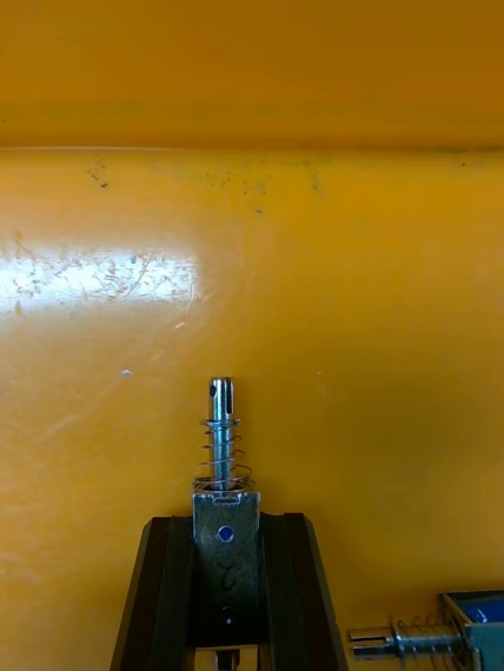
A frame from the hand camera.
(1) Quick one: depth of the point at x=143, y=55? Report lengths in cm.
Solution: approx. 8.0 cm
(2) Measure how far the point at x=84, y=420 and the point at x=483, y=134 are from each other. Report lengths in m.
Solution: approx. 0.116 m
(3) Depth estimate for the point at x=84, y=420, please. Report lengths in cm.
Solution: approx. 10.6 cm
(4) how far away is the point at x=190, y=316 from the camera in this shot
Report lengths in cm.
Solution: approx. 10.9 cm
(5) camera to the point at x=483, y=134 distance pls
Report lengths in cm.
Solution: approx. 11.0 cm
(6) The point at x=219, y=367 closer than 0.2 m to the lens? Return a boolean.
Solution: true
